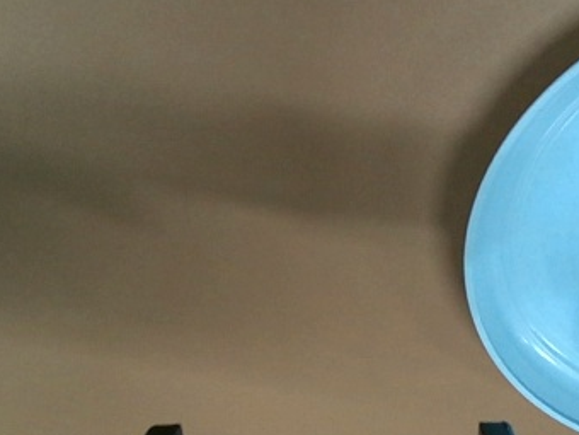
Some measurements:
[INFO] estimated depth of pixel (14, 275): 12.7 inches.
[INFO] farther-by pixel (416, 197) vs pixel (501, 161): 1.7 inches.
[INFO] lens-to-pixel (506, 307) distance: 9.9 inches.
